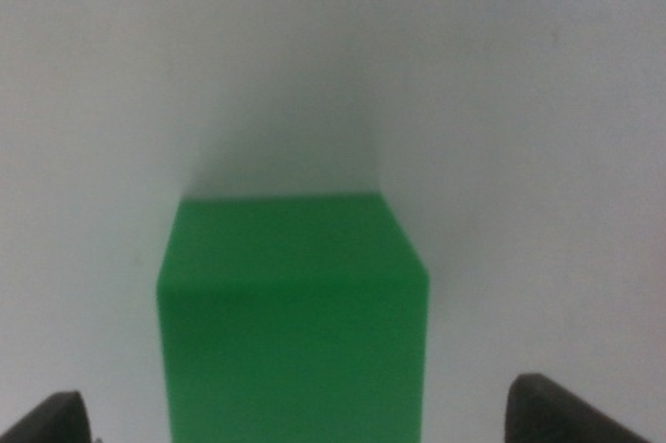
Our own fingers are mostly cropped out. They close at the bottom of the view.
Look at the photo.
What's the left-right and up-down distance between where the gripper is pointing and the green cube at 295,350?
Answer: left: 0.2 cm / up: 1.4 cm
